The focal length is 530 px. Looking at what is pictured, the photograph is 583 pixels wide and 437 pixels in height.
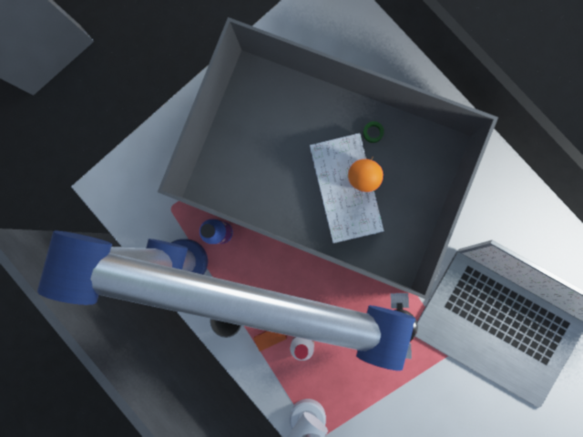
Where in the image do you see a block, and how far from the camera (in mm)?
(268, 340), 1221 mm

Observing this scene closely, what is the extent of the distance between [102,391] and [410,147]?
168.3 centimetres

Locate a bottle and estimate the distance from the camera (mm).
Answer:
[301,348], 1118 mm

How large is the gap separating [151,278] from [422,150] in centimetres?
74.2

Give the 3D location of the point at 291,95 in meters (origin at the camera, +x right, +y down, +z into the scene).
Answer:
(-0.001, -0.298, 1.270)

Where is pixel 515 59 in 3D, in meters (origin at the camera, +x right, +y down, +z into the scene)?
(0.919, -0.653, 2.162)

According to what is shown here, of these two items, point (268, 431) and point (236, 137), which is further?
point (268, 431)

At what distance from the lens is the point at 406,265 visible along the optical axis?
4.052ft

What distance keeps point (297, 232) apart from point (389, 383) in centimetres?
41.3

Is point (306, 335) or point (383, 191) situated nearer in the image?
point (306, 335)

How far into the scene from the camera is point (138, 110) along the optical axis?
2.242 meters

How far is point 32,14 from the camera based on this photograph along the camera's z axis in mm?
1881

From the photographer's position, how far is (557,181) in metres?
1.173

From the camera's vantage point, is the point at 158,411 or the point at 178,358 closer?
the point at 158,411

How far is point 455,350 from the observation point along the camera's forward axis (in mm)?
1211

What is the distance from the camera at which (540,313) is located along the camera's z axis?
120.3 centimetres

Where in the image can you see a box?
(338, 192)

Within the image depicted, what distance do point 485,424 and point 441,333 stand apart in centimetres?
23.2

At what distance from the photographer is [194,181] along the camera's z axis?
1.273 m

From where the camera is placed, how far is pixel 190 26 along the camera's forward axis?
88.42 inches
